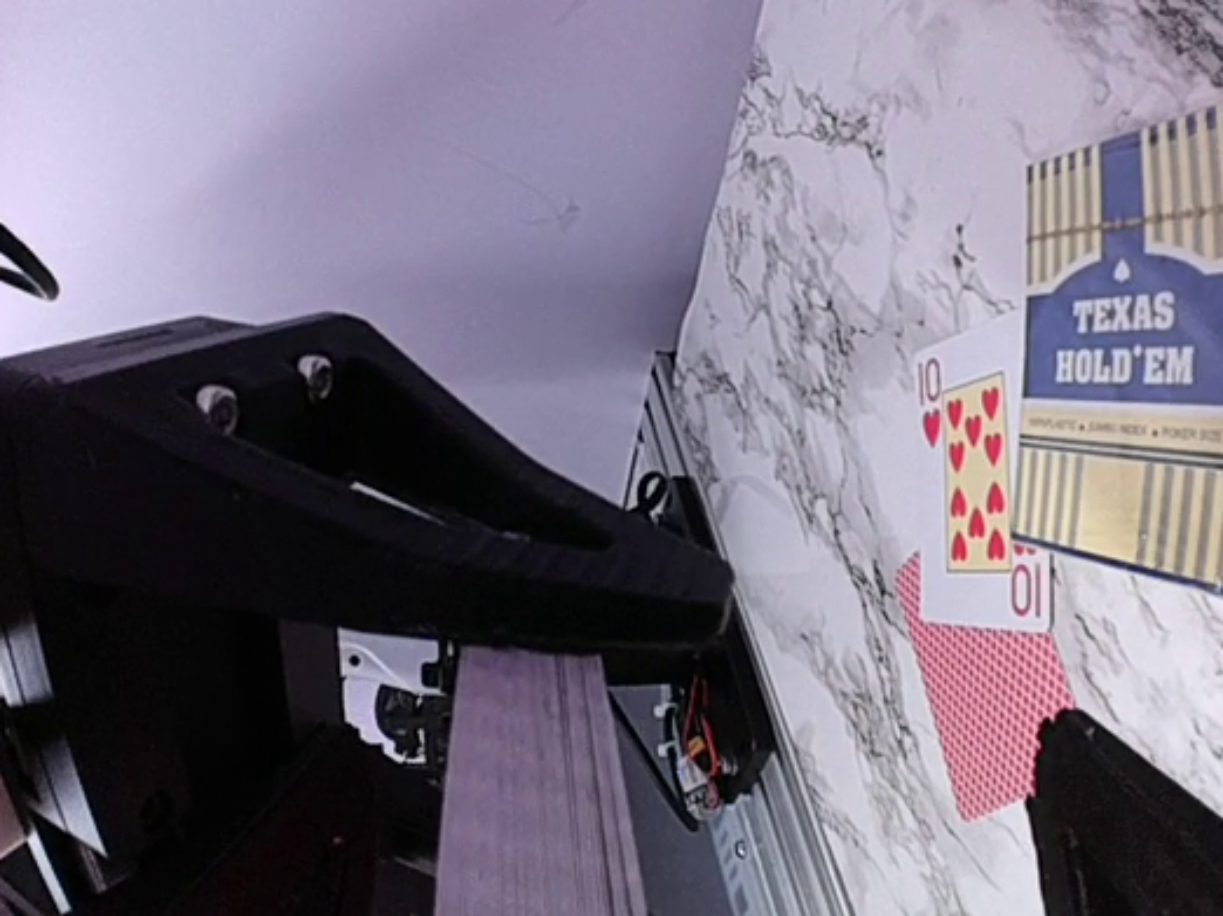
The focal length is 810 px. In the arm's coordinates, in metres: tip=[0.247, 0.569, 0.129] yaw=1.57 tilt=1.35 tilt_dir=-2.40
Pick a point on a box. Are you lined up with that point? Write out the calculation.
Box: pixel (1158, 394)
Where the gripper would land if it went straight down: (709, 776)
Gap right in the image ~ 0.002 m
Gap up in the image ~ 0.058 m
Image right, in the arm's axes = (cos(yaw), sin(yaw)) = (cos(1.57), sin(1.57)) = (0.001, 1.000)
Image up, in the arm's axes = (-sin(yaw), cos(yaw)) = (-1.000, 0.001)
Move = gap right * image right + gap up * image up = 0.002 * (0.001, 1.000) + 0.058 * (-1.000, 0.001) = (-0.058, 0.002) m
New position = tip + move = (0.247, 0.569) + (-0.058, 0.002) = (0.189, 0.571) m
Distance to move = sqrt((-0.058)**2 + 0.002**2) = 0.058 m
Lined up (within 0.02 m)? 0.058 >= 0.02, so no
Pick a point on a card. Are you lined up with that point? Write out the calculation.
Card: pixel (987, 582)
Where the gripper would land if it went straight down: (709, 776)
Gap right in the image ~ -0.085 m (measured parallel to the ground, though from here the point appears right of the landing spot)
Gap up in the image ~ 0.031 m
Image right, in the arm's axes = (cos(yaw), sin(yaw)) = (cos(1.57), sin(1.57)) = (0.001, 1.000)
Image up, in the arm's axes = (-sin(yaw), cos(yaw)) = (-1.000, 0.001)
Move = gap right * image right + gap up * image up = -0.085 * (0.001, 1.000) + 0.031 * (-1.000, 0.001) = (-0.031, -0.085) m
New position = tip + move = (0.247, 0.569) + (-0.031, -0.085) = (0.216, 0.484) m
Distance to move = sqrt((-0.031)**2 + (-0.085)**2) = 0.090 m
Lined up (within 0.02 m)? 0.090 >= 0.02, so no
